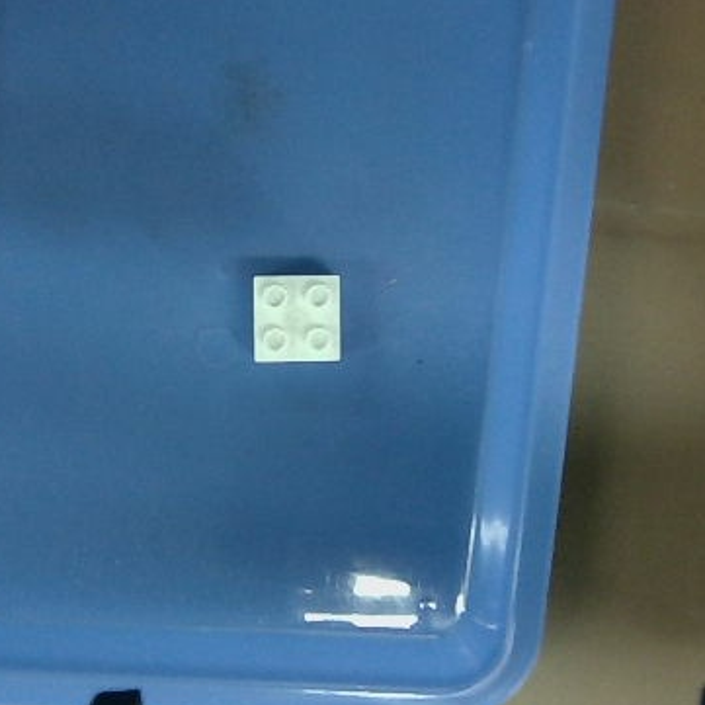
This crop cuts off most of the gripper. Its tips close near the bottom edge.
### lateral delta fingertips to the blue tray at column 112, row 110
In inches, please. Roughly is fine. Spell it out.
four inches left

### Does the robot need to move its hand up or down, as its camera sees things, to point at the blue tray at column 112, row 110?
up

